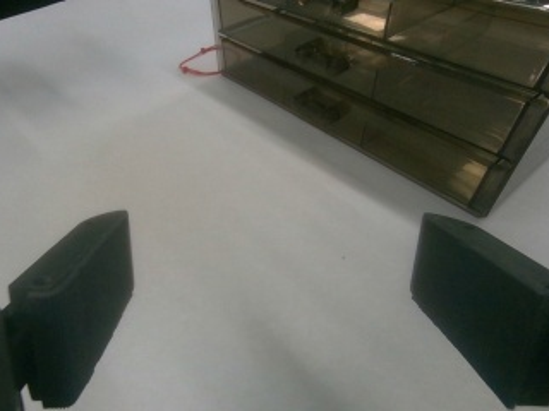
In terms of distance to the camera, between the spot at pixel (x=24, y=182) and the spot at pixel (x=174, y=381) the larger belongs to the spot at pixel (x=24, y=182).
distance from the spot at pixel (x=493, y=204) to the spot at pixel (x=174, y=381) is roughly 6.9 in
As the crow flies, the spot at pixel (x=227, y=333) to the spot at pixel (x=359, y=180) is 4.8 in.
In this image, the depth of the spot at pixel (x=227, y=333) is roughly 6.5 in.
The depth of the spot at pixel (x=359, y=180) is 9.1 in.
